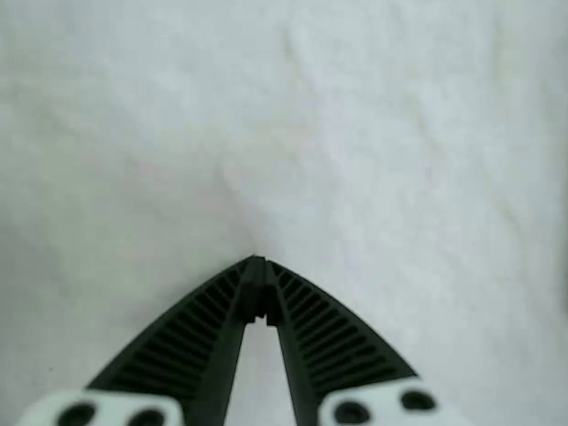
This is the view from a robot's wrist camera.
[request] Say the depth of the bare white tabletop seen at (359, 101).
(1) 126 millimetres (2) 219 millimetres (3) 381 millimetres
[reply] (1)
[request] Report the depth value at the spot at pixel (5, 412).
(1) 138 millimetres (2) 63 millimetres
[reply] (1)
[request] What's the depth of the spot at pixel (463, 318) in this frame?
(1) 481 millimetres (2) 259 millimetres (3) 139 millimetres (4) 75 millimetres
[reply] (3)
[request] distance camera the spot at pixel (15, 52)
(1) 120 millimetres (2) 51 millimetres (3) 78 millimetres (4) 185 millimetres
[reply] (1)
[request] Estimate depth: the spot at pixel (454, 107).
(1) 215 millimetres (2) 128 millimetres (3) 45 millimetres (4) 76 millimetres
[reply] (2)
